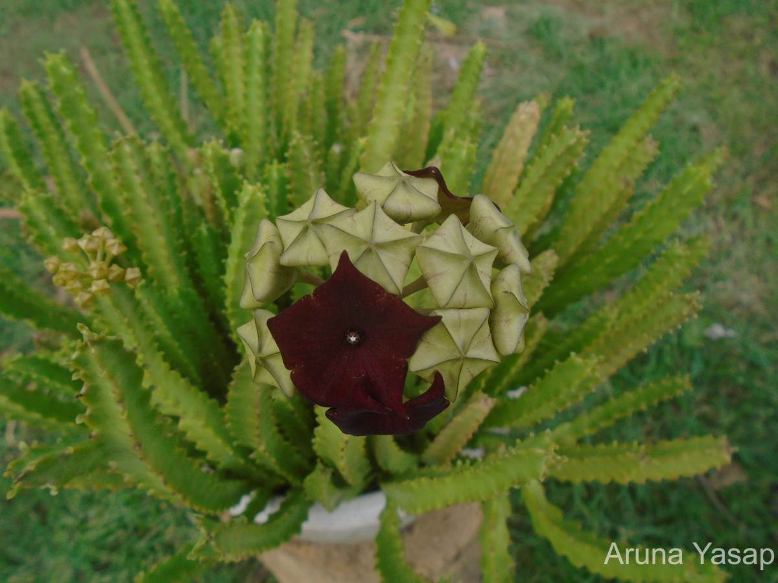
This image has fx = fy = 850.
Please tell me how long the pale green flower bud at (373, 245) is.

approx. 3.1 cm

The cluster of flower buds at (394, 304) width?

approx. 9.7 cm

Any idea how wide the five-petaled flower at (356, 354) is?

approx. 5.5 cm

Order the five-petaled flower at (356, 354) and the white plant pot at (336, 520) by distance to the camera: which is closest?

the five-petaled flower

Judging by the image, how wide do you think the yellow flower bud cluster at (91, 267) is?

approx. 3.6 cm

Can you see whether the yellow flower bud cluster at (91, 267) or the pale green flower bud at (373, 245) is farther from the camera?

the yellow flower bud cluster

